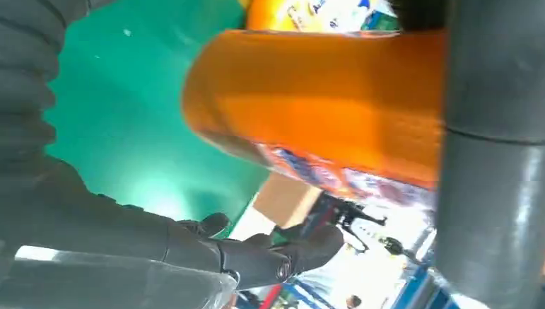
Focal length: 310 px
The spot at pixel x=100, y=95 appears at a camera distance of 29.4 centimeters.
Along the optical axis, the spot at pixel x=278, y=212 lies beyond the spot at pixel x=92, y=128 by 58.3 centimeters.
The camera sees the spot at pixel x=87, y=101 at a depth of 28.3 centimeters.
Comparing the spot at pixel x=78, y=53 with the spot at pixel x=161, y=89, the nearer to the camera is the spot at pixel x=78, y=53.
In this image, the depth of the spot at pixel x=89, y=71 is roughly 27.1 centimeters.
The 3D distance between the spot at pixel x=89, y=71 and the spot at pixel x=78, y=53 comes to 2.1 centimeters.
